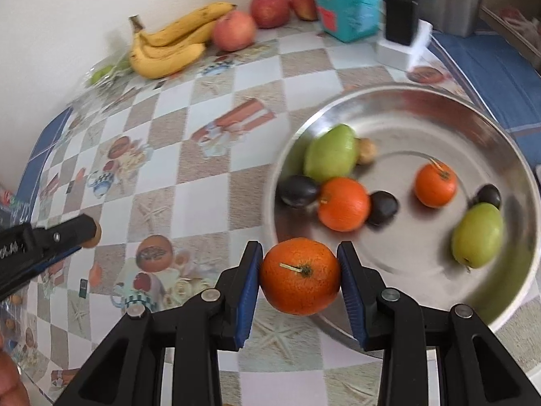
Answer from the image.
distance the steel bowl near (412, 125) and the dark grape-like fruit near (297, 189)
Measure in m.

0.139m.

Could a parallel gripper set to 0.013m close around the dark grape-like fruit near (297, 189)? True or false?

False.

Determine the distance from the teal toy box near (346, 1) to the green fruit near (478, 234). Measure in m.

0.302m.

